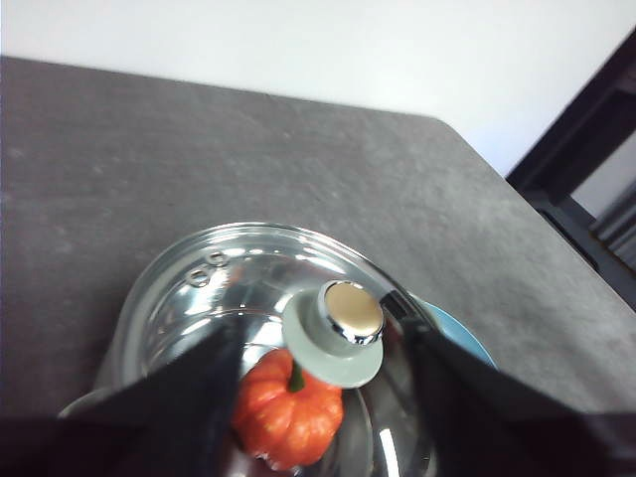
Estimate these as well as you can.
1. Would it be correct to say the lid at 249,288 sits farther from the lens than the knob at 338,329?
[A] yes
[B] no
A
2. Reading the photo row by row from the bottom, which of the lid at 249,288 or the pumpkin at 289,411 would you reach first?
[A] the lid
[B] the pumpkin
B
